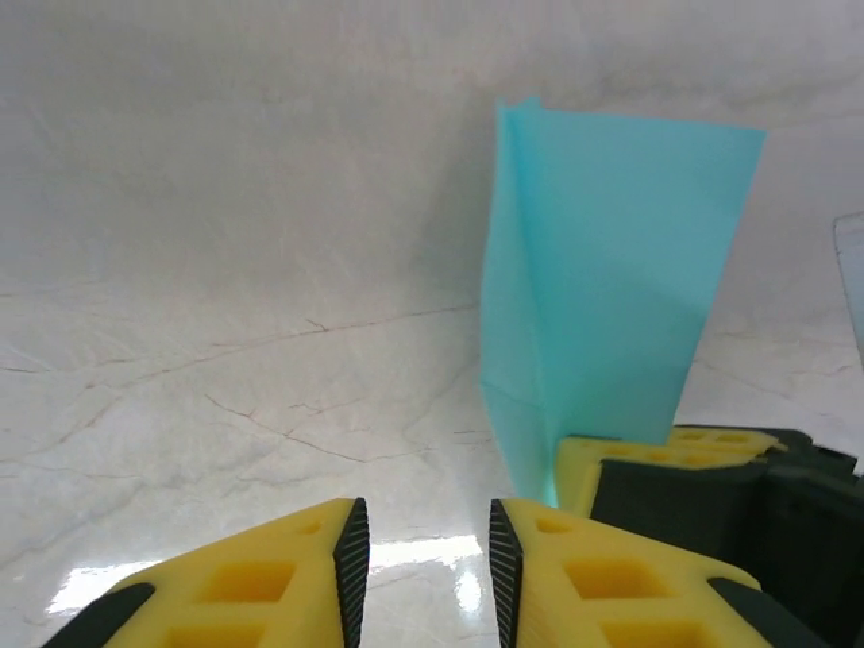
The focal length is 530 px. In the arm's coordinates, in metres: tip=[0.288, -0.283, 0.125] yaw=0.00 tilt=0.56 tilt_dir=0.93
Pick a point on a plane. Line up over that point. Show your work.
Plane: at (608, 297)
Going straight down, the gripper lands at: (326, 420)
Gap right in the picture ≈ 0.081 m
Gap up in the picture ≈ 0.042 m
Picture right, in the arm's axes = (cos(yaw), sin(yaw)) = (cos(0.00), sin(0.00)) = (1.000, 0.000)
Picture up, in the arm's axes = (-sin(yaw), cos(yaw)) = (0.000, 1.000)
Move = gap right * picture right + gap up * picture up = 0.081 * (1.000, 0.000) + 0.042 * (0.000, 1.000) = (0.081, 0.042) m
Target = tip + move = (0.288, -0.283) + (0.081, 0.042) = (0.369, -0.241) m
Distance to move = sqrt(0.081^2 + 0.042^2) = 0.091 m
Lined up to begin with (within 0.02 m)? 0.091 >= 0.02, so no
